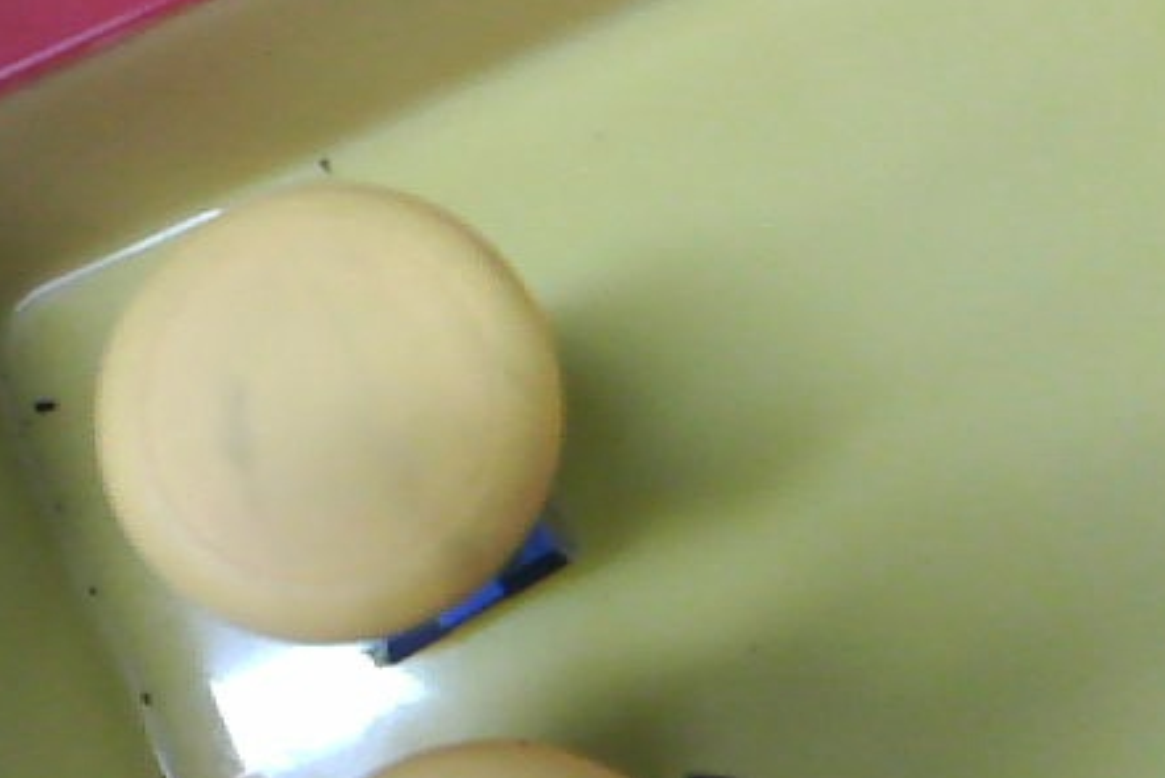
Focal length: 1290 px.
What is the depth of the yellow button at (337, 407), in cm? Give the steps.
True size ≈ 3.7 cm
Edges: (187, 595), (476, 235)
Size in pixels = √((476 - 187)² + (595 - 235)²) = 462 px
Depth = focal length · true size / size in pixels = 1290 · 3.7 / 462 = 10.3 cm
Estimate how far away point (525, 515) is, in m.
0.105
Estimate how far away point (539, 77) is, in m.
0.181
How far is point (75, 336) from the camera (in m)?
0.180
